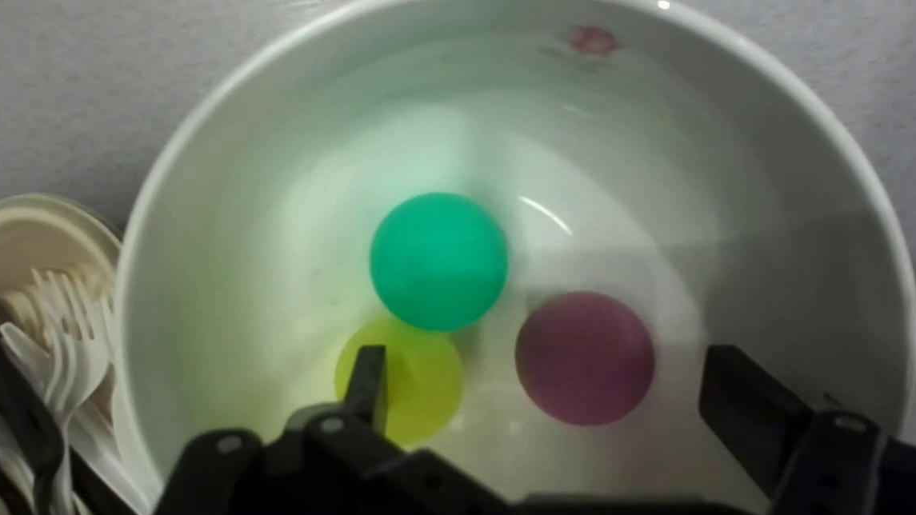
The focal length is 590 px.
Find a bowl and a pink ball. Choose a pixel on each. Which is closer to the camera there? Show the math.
Bowl: pixel (794, 193), depth ≈ 12.3 cm
Pink ball: pixel (586, 359), depth ≈ 18.6 cm
Depths: 12.3 < 18.6
Closer to the camera: bowl
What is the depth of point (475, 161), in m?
0.177
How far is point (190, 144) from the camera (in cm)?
12.9
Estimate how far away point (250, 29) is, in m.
0.191
